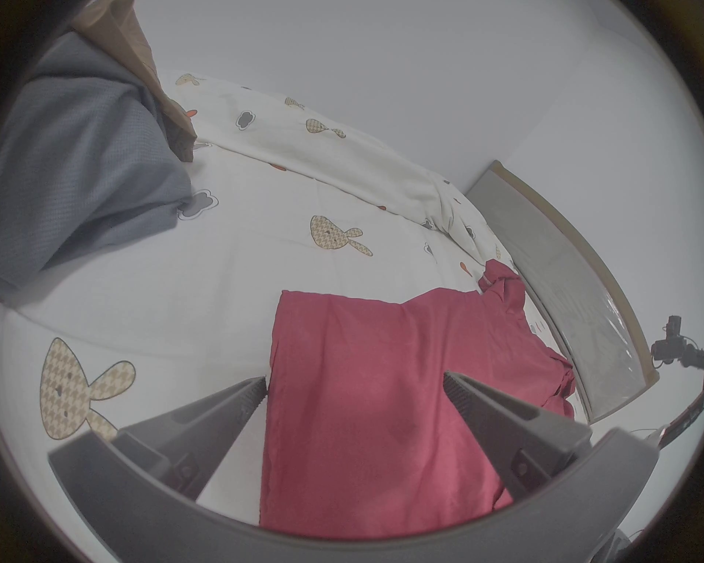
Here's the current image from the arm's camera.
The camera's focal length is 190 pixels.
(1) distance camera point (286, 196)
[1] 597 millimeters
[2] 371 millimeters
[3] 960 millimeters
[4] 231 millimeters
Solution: 4
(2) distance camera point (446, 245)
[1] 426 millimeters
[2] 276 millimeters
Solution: 1
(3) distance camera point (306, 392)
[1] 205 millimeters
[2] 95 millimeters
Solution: 2
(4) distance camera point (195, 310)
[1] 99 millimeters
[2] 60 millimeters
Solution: 1
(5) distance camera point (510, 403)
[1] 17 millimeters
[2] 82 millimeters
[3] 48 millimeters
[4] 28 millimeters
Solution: 3
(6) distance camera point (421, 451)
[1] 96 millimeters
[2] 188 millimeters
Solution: 1
